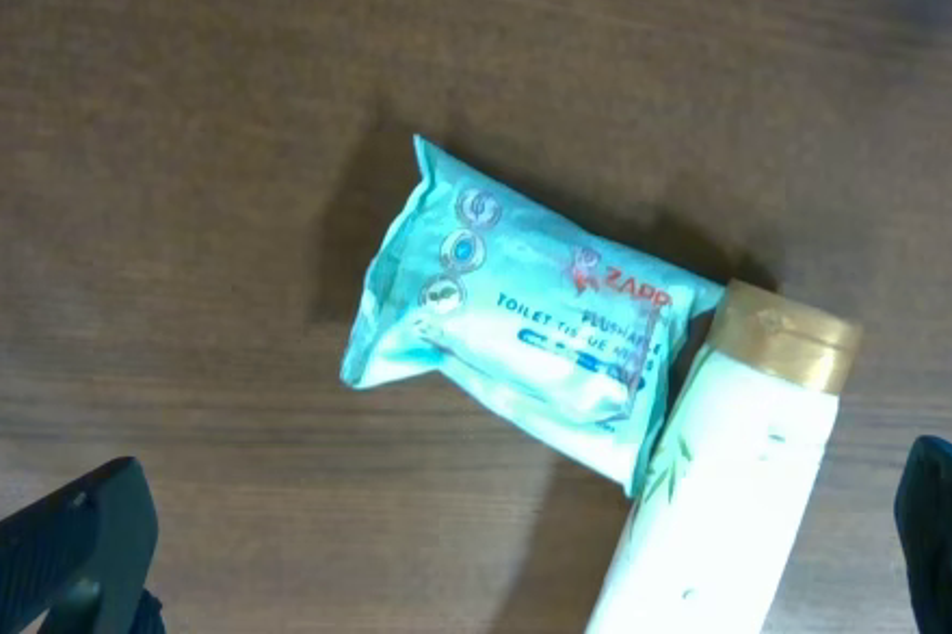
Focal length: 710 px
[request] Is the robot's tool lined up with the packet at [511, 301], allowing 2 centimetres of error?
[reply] no
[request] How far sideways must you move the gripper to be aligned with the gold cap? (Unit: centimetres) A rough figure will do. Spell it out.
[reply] right nine centimetres
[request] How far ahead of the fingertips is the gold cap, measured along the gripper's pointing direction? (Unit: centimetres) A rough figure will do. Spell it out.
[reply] thirteen centimetres
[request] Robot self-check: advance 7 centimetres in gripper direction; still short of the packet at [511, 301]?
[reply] yes
